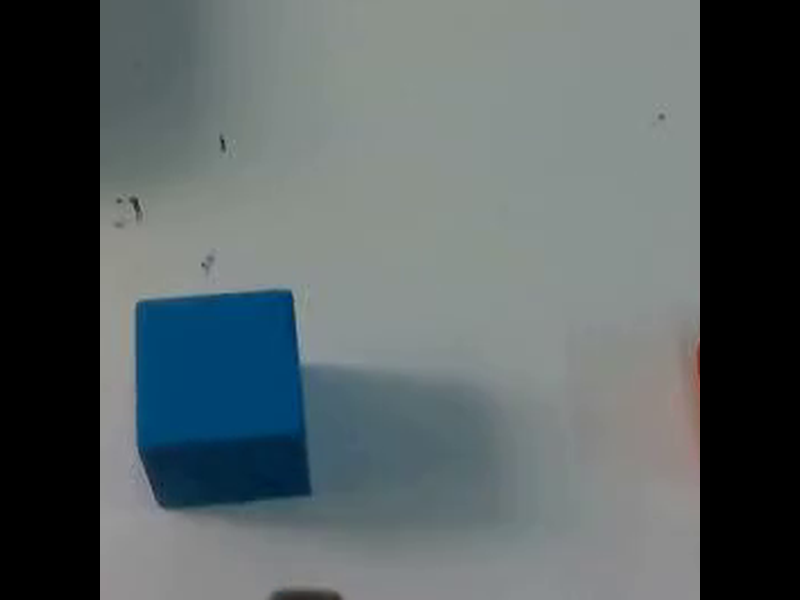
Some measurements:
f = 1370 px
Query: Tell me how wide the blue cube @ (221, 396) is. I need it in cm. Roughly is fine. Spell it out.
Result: Five centimetres
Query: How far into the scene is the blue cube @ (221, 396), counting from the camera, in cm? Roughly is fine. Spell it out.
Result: Forty-one centimetres
